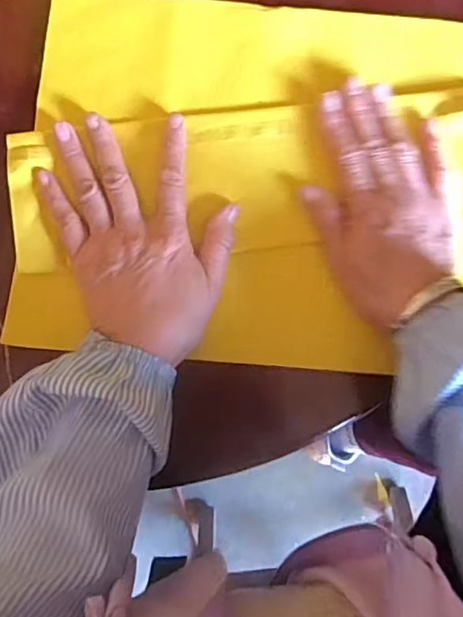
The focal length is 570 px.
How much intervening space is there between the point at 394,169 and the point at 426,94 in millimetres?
72

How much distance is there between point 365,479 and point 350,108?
2.249 feet

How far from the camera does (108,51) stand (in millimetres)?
419

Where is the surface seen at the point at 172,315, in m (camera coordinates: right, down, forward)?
(-0.039, 0.003, 0.379)

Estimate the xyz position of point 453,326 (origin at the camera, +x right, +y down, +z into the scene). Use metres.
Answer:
(0.136, 0.009, 0.354)

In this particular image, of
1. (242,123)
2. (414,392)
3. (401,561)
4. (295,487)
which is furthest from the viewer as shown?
(295,487)

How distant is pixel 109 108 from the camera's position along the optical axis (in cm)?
41.5

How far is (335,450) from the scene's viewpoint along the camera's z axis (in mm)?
835

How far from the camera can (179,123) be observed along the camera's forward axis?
0.407 metres

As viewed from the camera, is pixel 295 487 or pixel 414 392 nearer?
pixel 414 392

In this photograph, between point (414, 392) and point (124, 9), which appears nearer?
point (414, 392)

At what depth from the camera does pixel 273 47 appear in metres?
0.425

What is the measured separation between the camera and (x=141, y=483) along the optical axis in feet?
1.159

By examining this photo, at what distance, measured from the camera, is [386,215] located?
1.299ft

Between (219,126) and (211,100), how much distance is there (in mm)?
28

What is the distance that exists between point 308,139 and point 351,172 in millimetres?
40

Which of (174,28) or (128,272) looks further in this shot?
(174,28)

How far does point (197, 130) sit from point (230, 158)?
0.032m

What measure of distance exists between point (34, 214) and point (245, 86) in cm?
18.4

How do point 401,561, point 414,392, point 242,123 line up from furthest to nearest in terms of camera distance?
point 242,123, point 414,392, point 401,561

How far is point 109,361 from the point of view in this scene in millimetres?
350

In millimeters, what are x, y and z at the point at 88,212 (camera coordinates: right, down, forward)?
(-100, -69, 398)

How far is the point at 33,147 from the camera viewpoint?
0.412m
